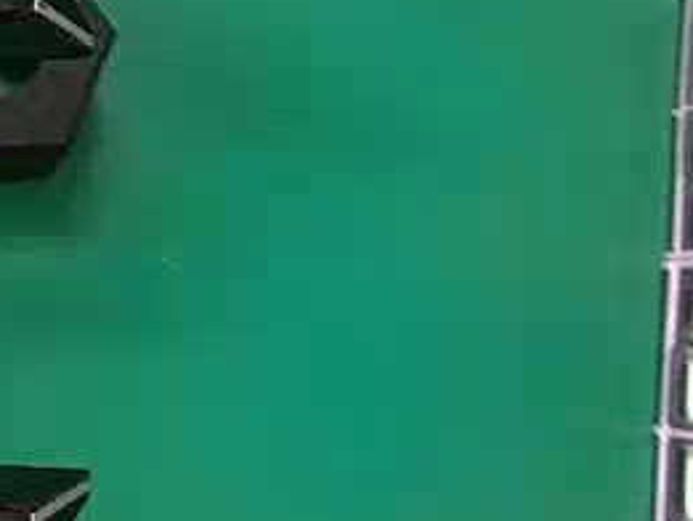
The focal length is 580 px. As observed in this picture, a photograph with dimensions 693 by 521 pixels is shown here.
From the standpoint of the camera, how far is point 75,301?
0.246m

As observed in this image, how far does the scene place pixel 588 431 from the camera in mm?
467

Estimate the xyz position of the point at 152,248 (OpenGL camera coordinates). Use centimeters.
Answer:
(-8.9, 0.5, -26.6)

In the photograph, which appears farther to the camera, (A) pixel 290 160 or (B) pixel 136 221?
(A) pixel 290 160

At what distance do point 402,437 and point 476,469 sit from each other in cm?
7.5

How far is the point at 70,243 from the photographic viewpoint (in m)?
0.247

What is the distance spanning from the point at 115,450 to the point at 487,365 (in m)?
0.249

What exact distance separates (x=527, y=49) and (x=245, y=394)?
348mm

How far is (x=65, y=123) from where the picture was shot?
0.201 m

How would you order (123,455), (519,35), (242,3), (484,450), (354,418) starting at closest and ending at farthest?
(123,455) < (242,3) < (354,418) < (484,450) < (519,35)

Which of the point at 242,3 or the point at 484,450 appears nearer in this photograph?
the point at 242,3

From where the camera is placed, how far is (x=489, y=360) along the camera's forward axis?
401mm

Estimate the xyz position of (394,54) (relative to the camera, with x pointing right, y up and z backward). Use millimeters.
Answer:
(31, 131, -365)

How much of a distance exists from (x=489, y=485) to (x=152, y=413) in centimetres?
24.5

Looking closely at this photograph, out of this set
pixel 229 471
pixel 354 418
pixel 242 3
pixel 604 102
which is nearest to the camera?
pixel 229 471

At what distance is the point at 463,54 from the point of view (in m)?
0.406

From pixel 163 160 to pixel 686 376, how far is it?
1.580 feet

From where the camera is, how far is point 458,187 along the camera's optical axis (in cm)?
39.2

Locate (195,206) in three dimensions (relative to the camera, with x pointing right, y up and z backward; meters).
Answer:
(-0.073, 0.026, -0.280)

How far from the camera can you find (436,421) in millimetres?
366

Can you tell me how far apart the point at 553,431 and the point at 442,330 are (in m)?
0.149

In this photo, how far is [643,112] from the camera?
1.845ft

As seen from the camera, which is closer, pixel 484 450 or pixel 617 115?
pixel 484 450
